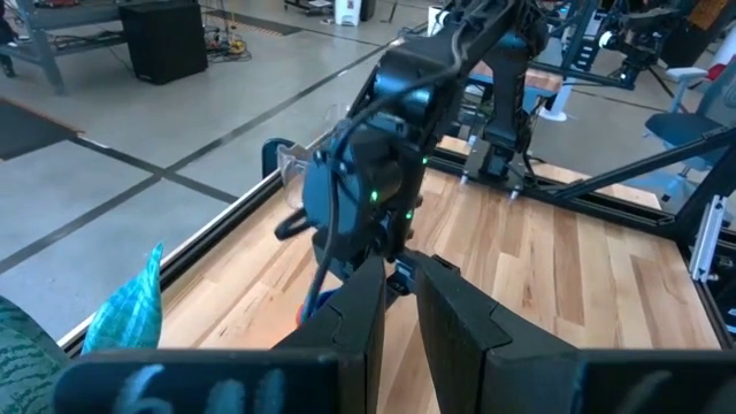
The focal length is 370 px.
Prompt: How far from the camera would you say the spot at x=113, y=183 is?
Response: Along the camera's viewing axis, the spot at x=113, y=183 is 206.6 cm out.

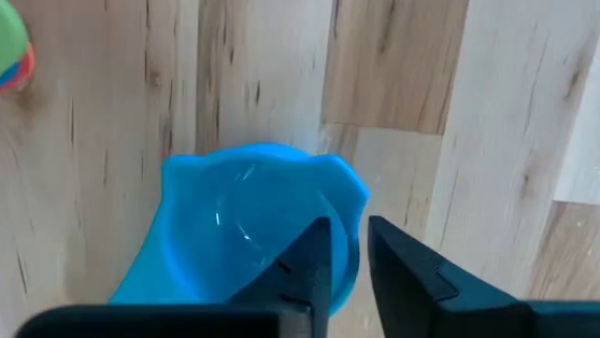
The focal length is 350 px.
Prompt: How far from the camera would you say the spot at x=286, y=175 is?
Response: Along the camera's viewing axis, the spot at x=286, y=175 is 11.1 cm out.

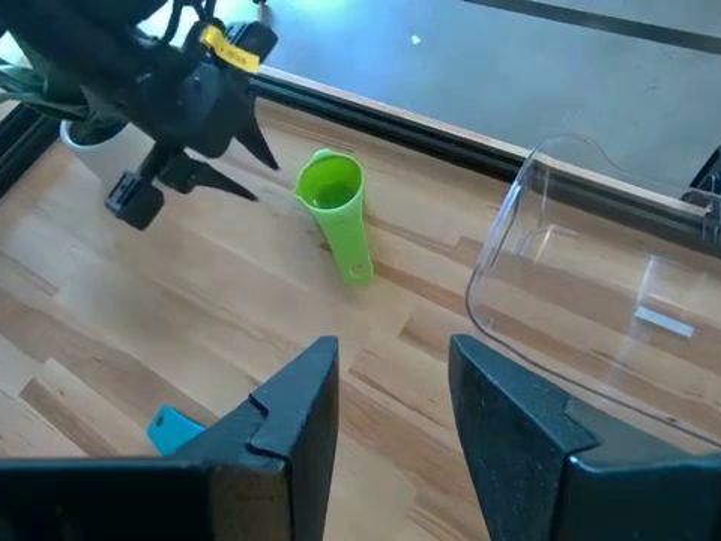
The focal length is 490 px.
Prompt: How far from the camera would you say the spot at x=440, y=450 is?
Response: Along the camera's viewing axis, the spot at x=440, y=450 is 37.5 cm out.

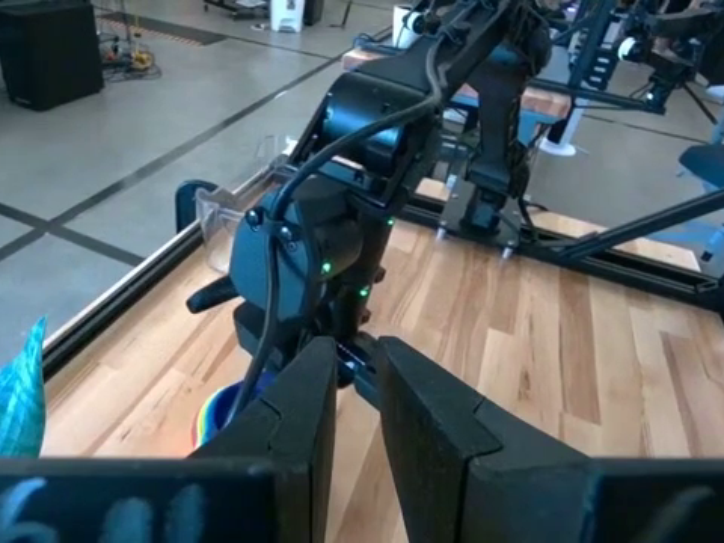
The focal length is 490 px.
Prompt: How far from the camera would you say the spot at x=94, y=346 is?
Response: Along the camera's viewing axis, the spot at x=94, y=346 is 50.9 cm out.

